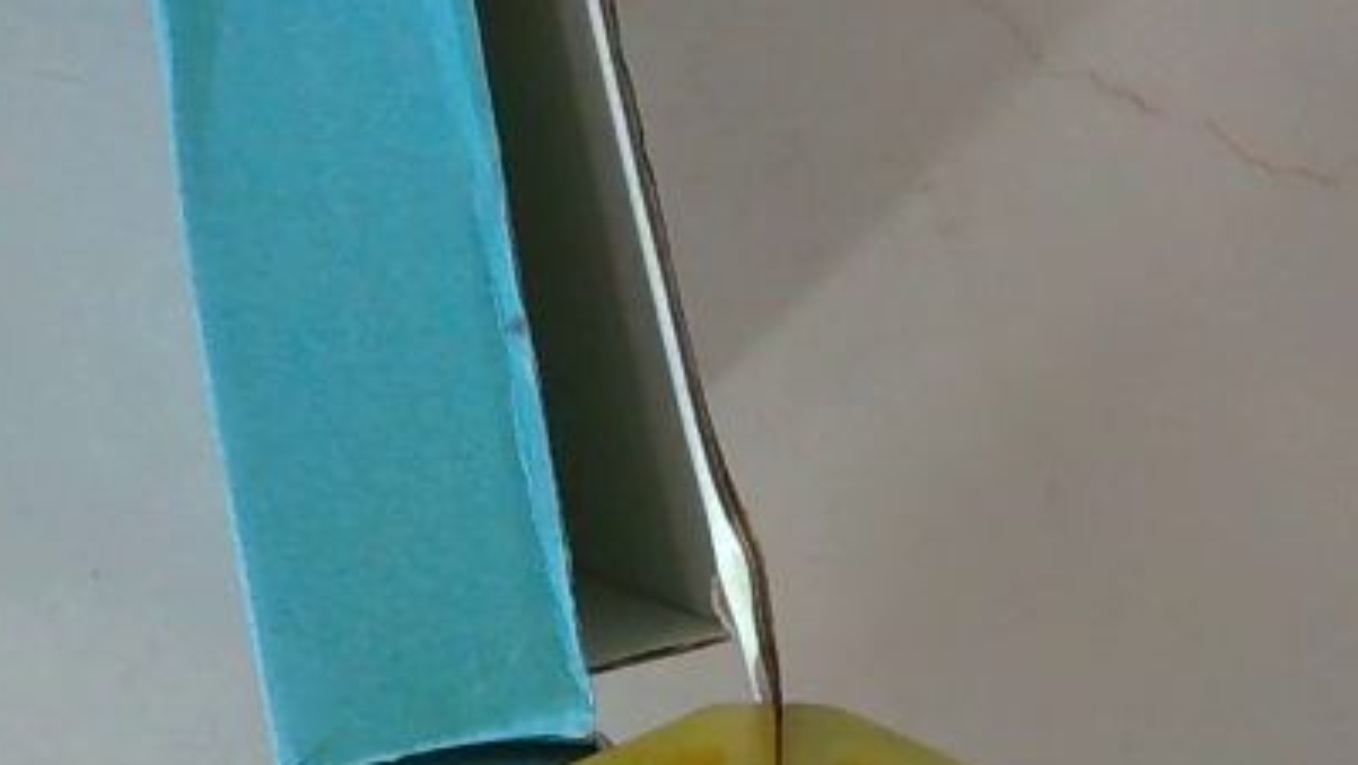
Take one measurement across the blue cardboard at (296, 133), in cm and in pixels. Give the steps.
Actual size ≈ 2.3 cm
Edges: (176, 154), (490, 100)
Size in the image = √((490 − 176)² + (154 − 100)²) = 319 px
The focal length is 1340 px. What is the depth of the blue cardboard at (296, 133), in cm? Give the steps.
Distance = focal length × actual size ÷ size in the image = 1340 × 2.3 ÷ 319 = 9.7 cm
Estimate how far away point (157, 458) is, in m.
0.225
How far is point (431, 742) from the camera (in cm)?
9.9
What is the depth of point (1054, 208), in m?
0.268
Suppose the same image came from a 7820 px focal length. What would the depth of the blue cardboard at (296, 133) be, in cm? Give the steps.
Distance = focal length × actual size ÷ size in the image = 7820 × 2.3 ÷ 319 = 56.4 cm
